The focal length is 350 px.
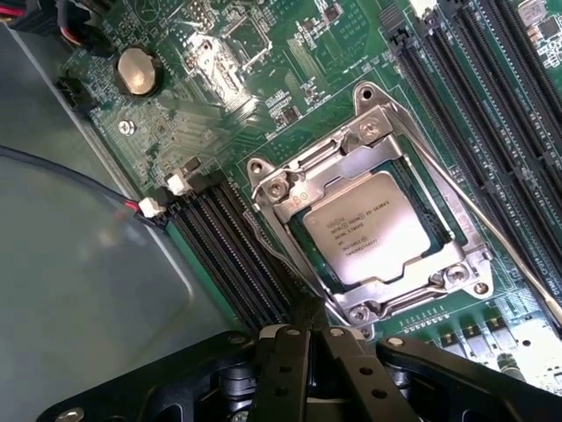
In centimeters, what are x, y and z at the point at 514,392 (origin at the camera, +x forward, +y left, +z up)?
(7.7, -5.3, -4.0)

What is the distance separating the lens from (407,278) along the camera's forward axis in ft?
0.483

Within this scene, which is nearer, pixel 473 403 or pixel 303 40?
pixel 473 403

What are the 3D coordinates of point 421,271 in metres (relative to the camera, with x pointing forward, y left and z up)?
(0.144, -0.059, -0.024)

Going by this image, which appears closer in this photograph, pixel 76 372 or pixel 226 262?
pixel 76 372

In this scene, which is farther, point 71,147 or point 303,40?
point 71,147

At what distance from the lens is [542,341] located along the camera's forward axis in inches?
5.75

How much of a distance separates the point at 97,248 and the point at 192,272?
0.050 meters

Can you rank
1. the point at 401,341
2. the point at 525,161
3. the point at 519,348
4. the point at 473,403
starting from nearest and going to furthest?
the point at 473,403
the point at 401,341
the point at 525,161
the point at 519,348

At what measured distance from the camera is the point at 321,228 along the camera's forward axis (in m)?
0.150

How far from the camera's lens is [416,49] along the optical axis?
12.4 cm

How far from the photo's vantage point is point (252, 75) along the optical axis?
0.147 m

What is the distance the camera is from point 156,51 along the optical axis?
0.511 feet

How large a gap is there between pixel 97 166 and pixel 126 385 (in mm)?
122

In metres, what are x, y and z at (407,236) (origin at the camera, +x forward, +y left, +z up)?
(0.141, -0.052, -0.009)

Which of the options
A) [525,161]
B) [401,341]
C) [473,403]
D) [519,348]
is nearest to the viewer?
[473,403]

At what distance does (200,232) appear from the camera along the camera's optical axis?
172 mm

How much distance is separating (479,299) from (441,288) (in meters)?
0.018

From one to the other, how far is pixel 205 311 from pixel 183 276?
2.2cm

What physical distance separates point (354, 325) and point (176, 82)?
140 mm

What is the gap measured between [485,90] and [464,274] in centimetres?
7.2

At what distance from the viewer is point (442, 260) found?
0.141 meters

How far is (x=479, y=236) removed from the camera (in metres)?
0.139
